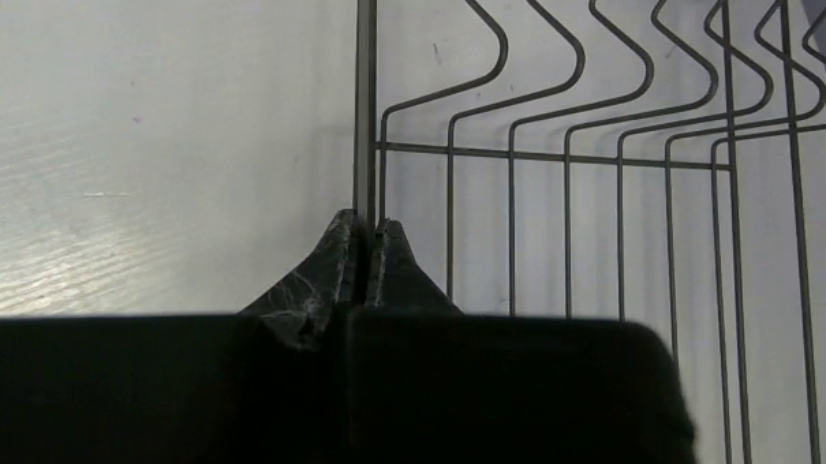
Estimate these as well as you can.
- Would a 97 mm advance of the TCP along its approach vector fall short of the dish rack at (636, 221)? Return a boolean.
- false
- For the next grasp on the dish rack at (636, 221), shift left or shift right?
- right
